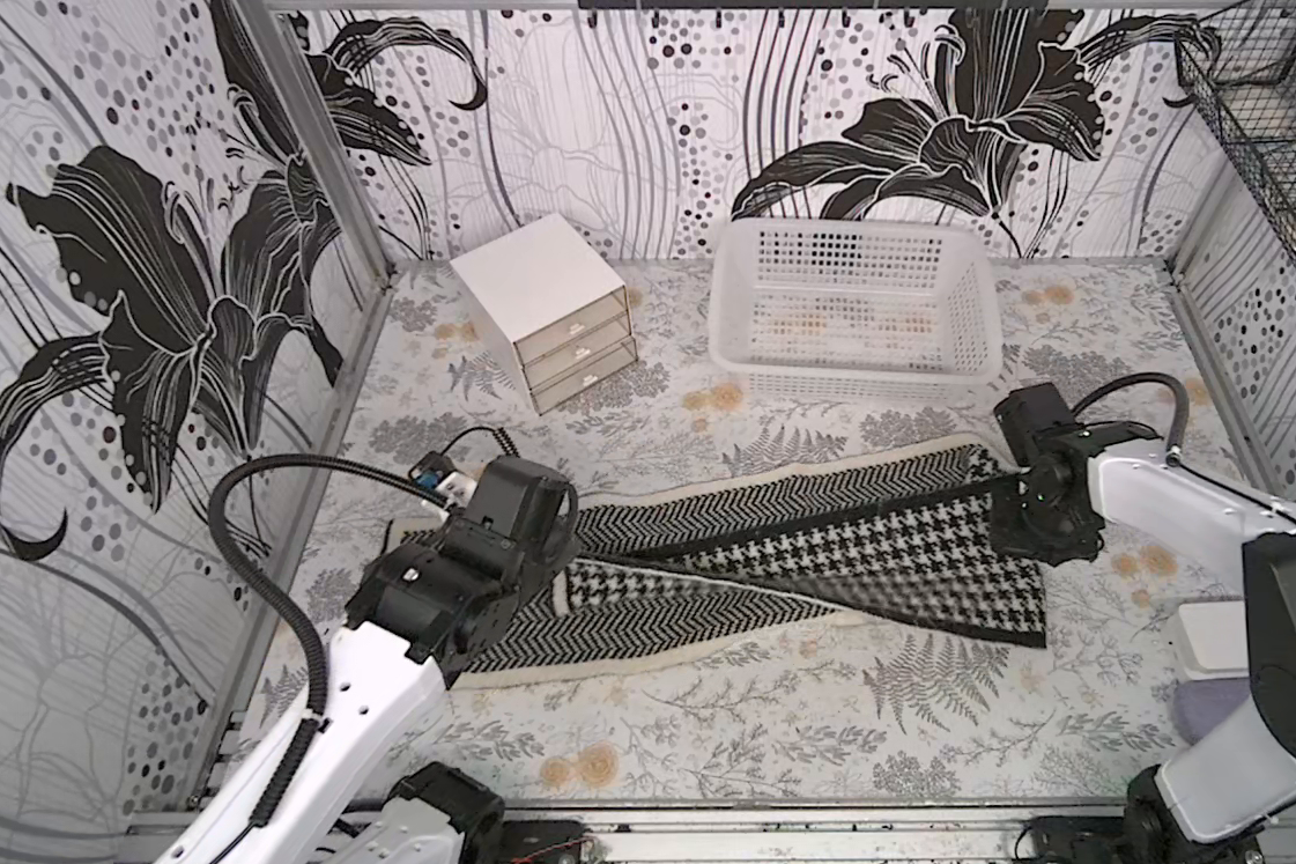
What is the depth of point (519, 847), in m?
0.756
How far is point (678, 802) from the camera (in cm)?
79.9
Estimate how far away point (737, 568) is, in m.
0.926
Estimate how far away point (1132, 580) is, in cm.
92.3
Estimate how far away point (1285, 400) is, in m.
1.056
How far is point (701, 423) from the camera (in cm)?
106.6
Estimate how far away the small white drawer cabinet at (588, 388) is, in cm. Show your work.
Endpoints: (539, 415), (638, 360)
Real size ~ 14.9 cm
Apparent size = sqrt((638 - 539)**2 + (415 - 360)**2) = 113 px
Focal length ~ 840 px
Depth = focal length * real size / apparent size = 840 * 14.9 / 113 = 110.8 cm
